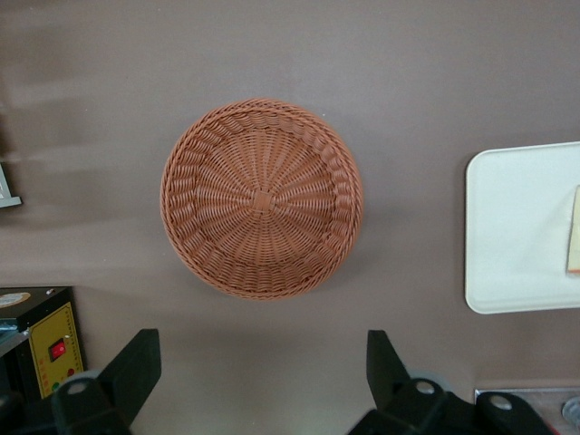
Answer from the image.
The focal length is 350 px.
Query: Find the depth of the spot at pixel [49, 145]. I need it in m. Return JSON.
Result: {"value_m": 0.553}
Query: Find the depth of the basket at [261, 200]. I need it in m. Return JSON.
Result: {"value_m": 0.544}
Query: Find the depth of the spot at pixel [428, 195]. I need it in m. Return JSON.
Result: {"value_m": 0.545}
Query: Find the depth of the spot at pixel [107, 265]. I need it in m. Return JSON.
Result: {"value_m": 0.593}
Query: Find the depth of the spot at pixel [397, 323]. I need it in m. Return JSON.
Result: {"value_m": 0.593}
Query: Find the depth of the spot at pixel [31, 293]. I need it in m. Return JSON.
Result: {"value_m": 0.571}
